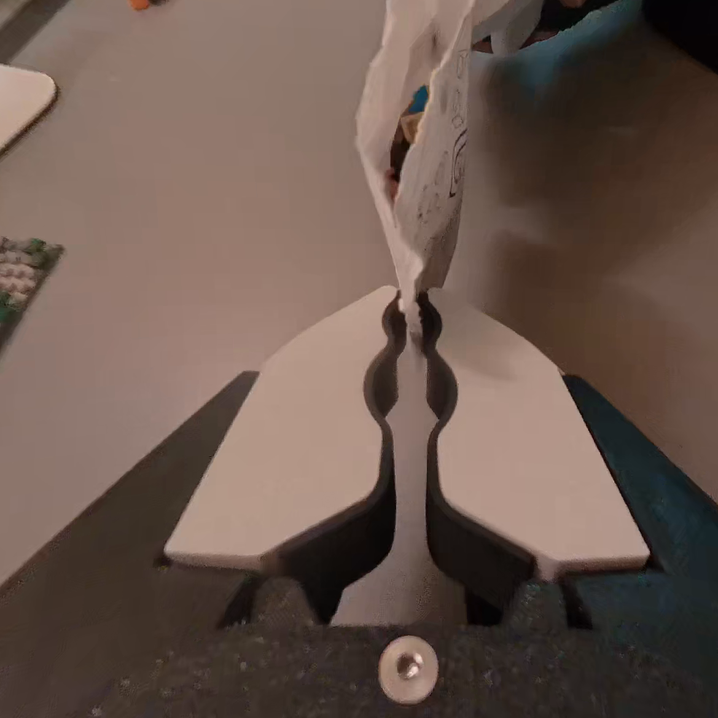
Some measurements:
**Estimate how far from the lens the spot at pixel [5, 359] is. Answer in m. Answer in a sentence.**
From the viewpoint of this photo, the spot at pixel [5, 359] is 0.25 metres away.

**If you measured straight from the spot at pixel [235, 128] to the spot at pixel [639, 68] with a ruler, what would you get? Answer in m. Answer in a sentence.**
The 3D distance between the spot at pixel [235, 128] and the spot at pixel [639, 68] comes to 0.22 metres.

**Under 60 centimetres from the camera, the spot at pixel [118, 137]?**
yes

